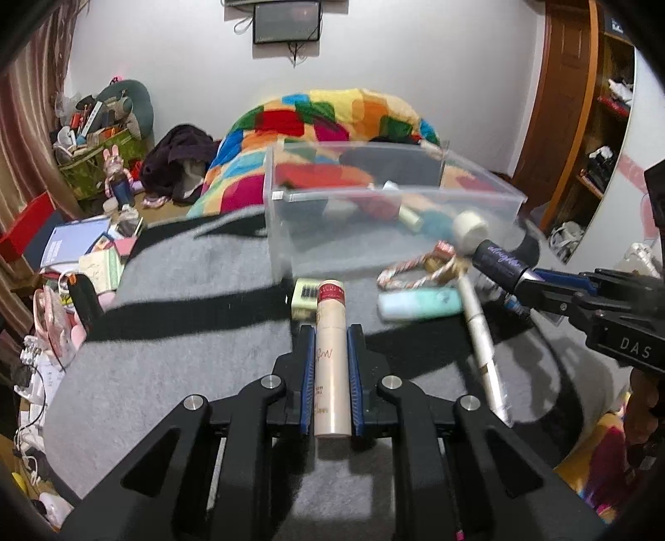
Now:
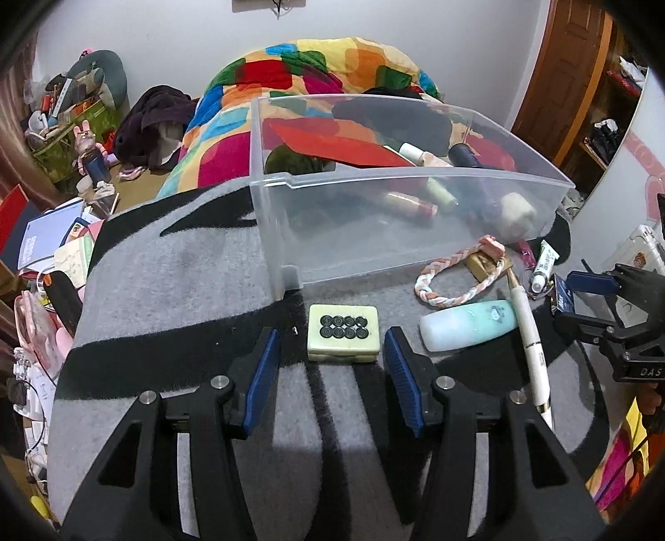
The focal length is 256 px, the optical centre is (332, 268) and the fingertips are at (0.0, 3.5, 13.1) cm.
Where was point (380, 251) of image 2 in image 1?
[357, 255]
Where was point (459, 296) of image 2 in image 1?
[411, 282]
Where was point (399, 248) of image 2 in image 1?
[372, 254]
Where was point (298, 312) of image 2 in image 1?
[290, 290]
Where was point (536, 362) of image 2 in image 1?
[478, 331]
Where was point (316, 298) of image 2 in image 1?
[302, 277]
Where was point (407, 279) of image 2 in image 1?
[374, 274]
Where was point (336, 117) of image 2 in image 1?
[341, 163]
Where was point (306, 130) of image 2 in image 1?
[313, 173]
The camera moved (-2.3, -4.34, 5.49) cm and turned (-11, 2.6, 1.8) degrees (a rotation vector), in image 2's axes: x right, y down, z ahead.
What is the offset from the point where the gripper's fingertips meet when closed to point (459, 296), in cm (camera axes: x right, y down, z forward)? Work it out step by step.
Same point in image 1: (411, 282)
Lens distortion: small
With the camera's turn undone = (411, 282) rotated by (11, -2.6, -1.8) degrees = (399, 230)
Shift in y = 230 - 296 = -66 px
Pixels from centre = 230 - 268 = -38 px
Depth = (focal length · move down - pixels from centre · move ahead) / shift = (256 · (-4.34) - (-38) · 5.49) / (-66) = (-1111.04 - (-208.62)) / (-66) = -902.42 / (-66) = 13.7 cm
Right of the camera ≈ 7.5 cm
Down from the camera ≈ 1.7 cm
Offset = (right, down, depth) - fingertips = (7.5, 1.7, 13.7) - (0.0, 3.5, 13.1) = (7.5, -1.8, 0.6) cm
Is that point where the fingertips would close? no
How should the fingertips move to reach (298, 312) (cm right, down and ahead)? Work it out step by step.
Same point in image 1: (290, 290)
Lens distortion: small
With the camera's turn undone = (290, 290) rotated by (11, -2.6, -1.8) degrees = (278, 242)
Shift in y = 242 - 312 = -70 px
Pixels from centre = 242 - 268 = -26 px
Depth = (focal length · move down - pixels from centre · move ahead) / shift = (256 · (-4.34) - (-26) · 5.49) / (-70) = (-1111.04 - (-142.74)) / (-70) = -968.3 / (-70) = 13.8 cm
Right of the camera = (x - centre x) · depth / focal length = (298 - 332) · 13.8 / 256 = -1.8 cm
Down from the camera = (y - centre y) · depth / focal length = (312 - 268) · 13.8 / 256 = 2.4 cm
Offset = (right, down, depth) - fingertips = (-1.8, 2.4, 13.8) - (0.0, 3.5, 13.1) = (-1.8, -1.1, 0.7) cm
Is that point where the fingertips would close? maybe
